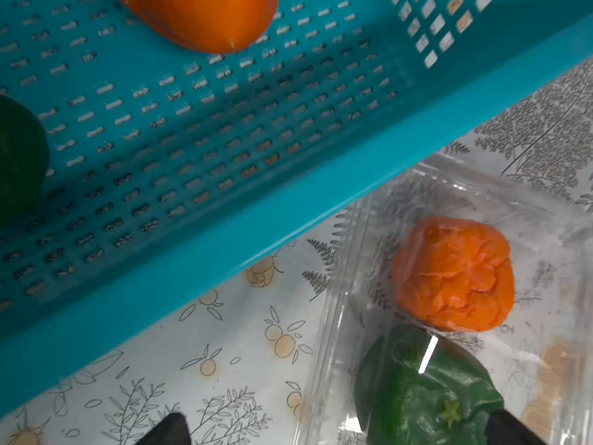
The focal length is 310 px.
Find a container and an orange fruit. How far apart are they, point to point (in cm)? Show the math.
Container: at (539, 353), depth: about 21.6 cm
Orange fruit: at (212, 15), depth: about 13.4 cm
Difference across the image: about 25.7 cm
Depth difference = 21.6 - 13.4 = 8.2 cm
Straight-line distance = sqrt(difference across the image^2 + depth difference^2) = sqrt(25.7^2 + 8.2^2) = 27.0 cm
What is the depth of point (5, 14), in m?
0.158
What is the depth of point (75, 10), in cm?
16.4
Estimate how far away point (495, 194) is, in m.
0.218
